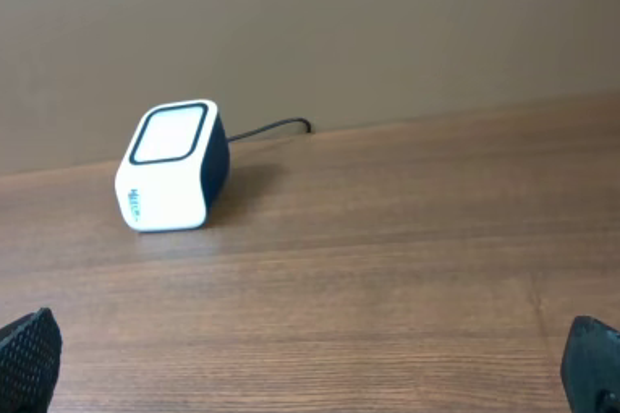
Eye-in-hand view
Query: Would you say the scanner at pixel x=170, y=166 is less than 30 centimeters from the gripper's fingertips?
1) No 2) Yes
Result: 1)
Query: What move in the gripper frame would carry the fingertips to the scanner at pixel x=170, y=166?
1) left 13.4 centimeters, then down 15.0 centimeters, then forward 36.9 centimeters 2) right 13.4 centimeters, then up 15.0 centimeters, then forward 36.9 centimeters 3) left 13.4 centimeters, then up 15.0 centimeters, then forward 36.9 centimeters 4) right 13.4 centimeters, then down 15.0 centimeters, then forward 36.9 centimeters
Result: 1)
